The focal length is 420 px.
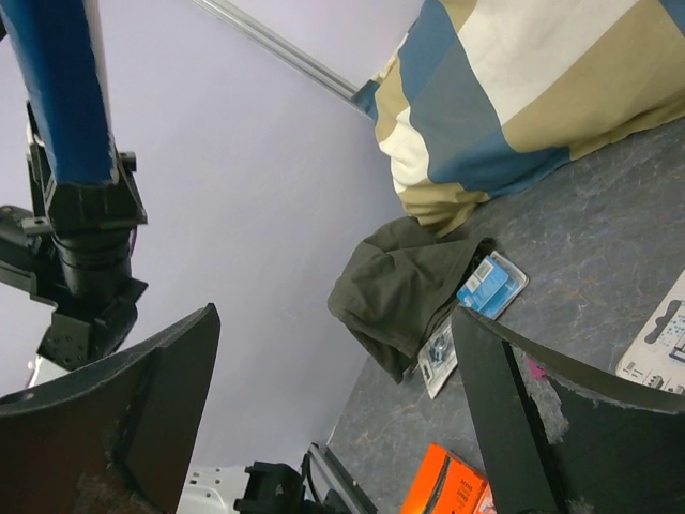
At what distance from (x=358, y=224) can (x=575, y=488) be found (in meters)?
0.89

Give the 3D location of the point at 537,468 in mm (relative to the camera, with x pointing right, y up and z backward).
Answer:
(41, -44, -87)

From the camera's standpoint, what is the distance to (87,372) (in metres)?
0.09

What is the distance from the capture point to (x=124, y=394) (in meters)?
0.08

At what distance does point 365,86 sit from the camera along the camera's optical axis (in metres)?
0.92

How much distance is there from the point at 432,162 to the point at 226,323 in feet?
1.68

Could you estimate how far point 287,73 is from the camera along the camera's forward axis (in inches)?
37.56

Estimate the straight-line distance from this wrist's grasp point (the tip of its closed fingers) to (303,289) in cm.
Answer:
75.8

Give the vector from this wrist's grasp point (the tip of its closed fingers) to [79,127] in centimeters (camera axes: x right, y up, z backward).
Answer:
(-12.9, 8.6, -5.8)

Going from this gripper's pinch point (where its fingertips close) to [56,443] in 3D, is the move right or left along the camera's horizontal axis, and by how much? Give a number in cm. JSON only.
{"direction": "left", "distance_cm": 4.2}

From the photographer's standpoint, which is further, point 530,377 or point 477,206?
point 477,206

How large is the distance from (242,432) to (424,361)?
437 millimetres

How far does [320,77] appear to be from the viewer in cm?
95.6

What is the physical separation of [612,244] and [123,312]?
18.94 inches

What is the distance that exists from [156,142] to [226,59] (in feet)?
0.81

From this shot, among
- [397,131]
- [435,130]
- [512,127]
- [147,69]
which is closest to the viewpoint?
[512,127]

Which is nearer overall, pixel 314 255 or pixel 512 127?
pixel 512 127

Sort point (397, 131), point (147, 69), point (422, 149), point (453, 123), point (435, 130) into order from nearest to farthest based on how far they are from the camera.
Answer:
point (453, 123) → point (435, 130) → point (422, 149) → point (397, 131) → point (147, 69)

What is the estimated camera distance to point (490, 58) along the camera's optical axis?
50.2 centimetres

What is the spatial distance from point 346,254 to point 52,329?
623 mm

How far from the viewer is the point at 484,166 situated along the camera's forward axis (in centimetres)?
58.5

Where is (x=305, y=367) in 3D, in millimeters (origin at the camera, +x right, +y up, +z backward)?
(-74, -231, -879)

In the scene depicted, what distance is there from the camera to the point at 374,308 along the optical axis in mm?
629

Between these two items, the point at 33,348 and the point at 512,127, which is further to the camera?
the point at 33,348

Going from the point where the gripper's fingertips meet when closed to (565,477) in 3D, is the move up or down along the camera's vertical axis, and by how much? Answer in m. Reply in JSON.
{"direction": "down", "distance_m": 0.019}

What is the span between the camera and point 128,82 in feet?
2.82

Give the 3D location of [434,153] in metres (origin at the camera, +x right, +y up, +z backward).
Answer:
(0.145, 0.162, -0.648)
